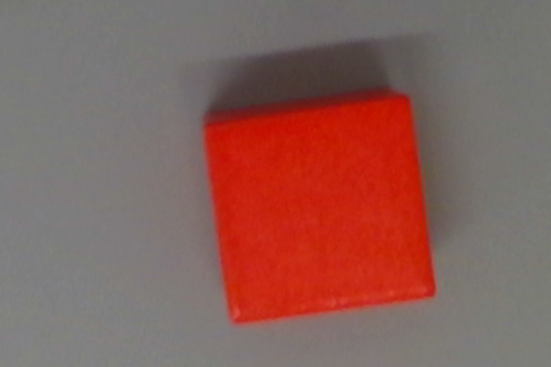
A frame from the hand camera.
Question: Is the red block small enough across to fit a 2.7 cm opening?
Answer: no

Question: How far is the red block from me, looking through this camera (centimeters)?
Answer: 25.9 cm

